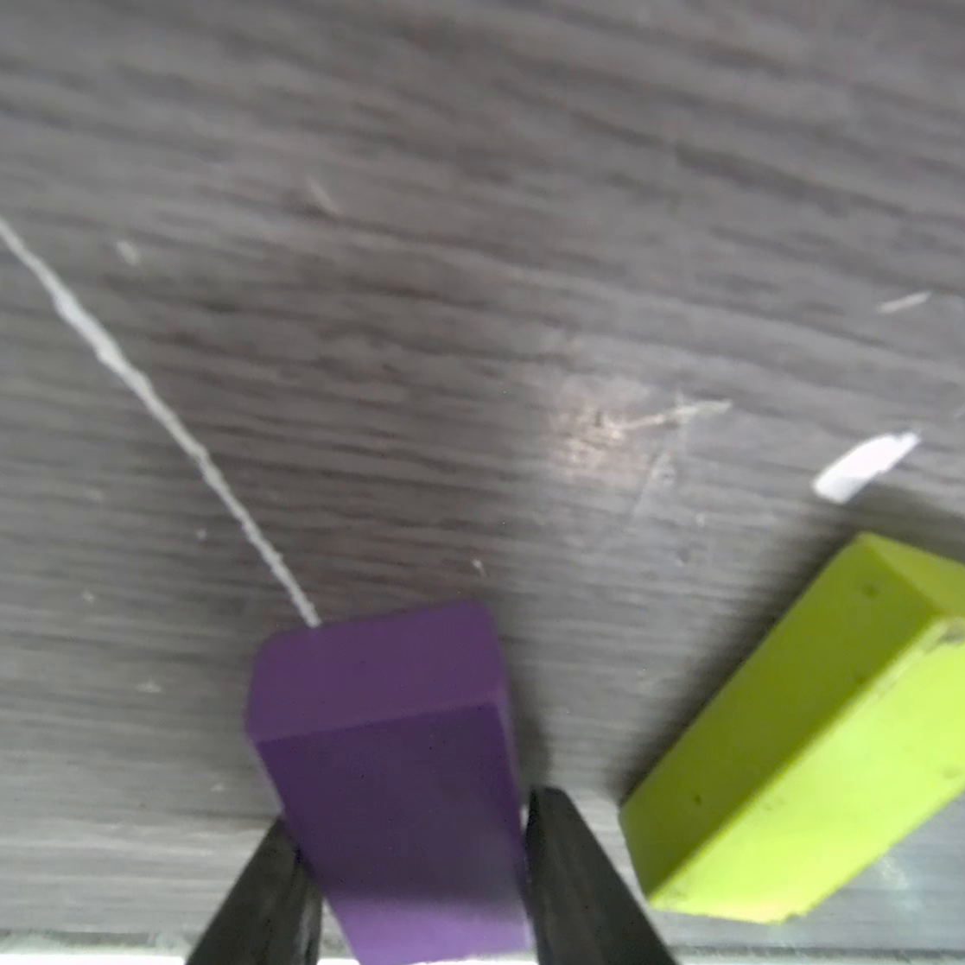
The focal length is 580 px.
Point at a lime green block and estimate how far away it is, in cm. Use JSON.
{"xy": [916, 667], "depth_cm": 6.4}
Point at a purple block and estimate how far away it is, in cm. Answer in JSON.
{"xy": [380, 700], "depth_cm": 6.6}
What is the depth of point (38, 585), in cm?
6.8
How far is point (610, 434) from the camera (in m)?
0.063
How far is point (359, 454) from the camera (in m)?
0.062
